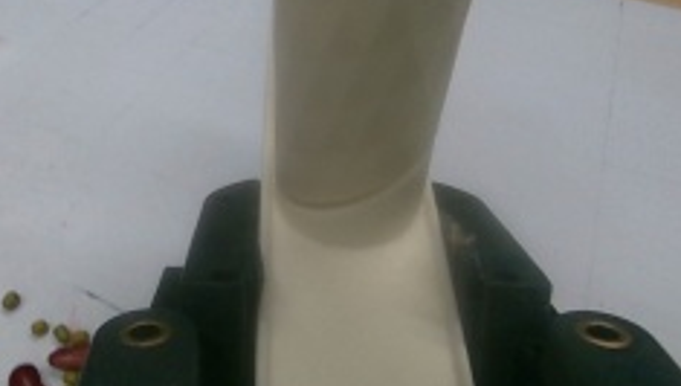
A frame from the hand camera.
Camera-to-pixel (563, 62) range (mm)? Roughly is fine. Answer: 306 mm.
Estimate the distance that separates pixel (346, 149) and pixel (543, 346). (in mm) Roughly is fine. Answer: I'd say 36 mm.
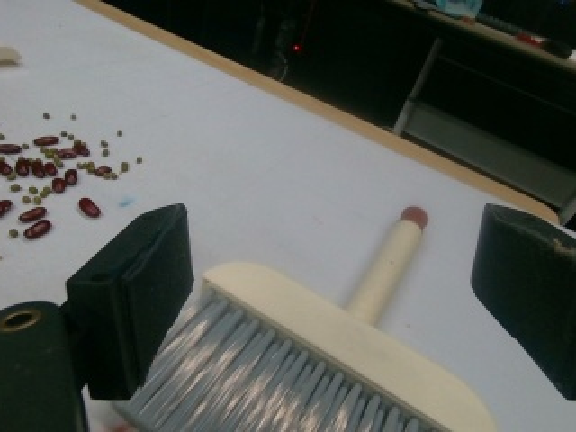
Camera-to-pixel (344, 103) range (mm)? Roughly is fine. Answer: 1889 mm.
Estimate the distance that separates pixel (458, 378) and pixel (227, 168). (in mm) Roughly is fine. Answer: I'd say 229 mm.
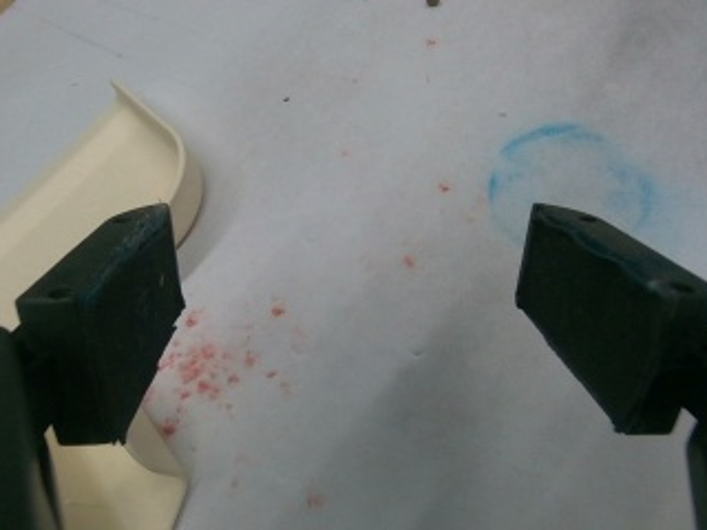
Camera-to-pixel (12, 34) range (mm)? Roughly is fine. Answer: 305 mm.
Estimate the distance that separates pixel (12, 34) and pixel (180, 400). (in mm) Roughly is fine. Answer: I'd say 303 mm.
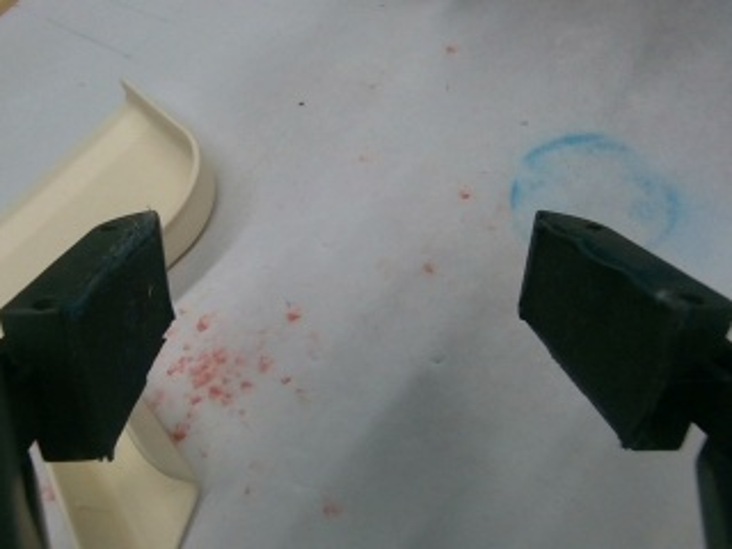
Camera-to-pixel (245, 28) range (mm)? Roughly is fine. Answer: 243 mm.
Estimate the distance that separates pixel (479, 394) and pixel (282, 511). (in mm) Roughly is fine. Answer: I'd say 62 mm.
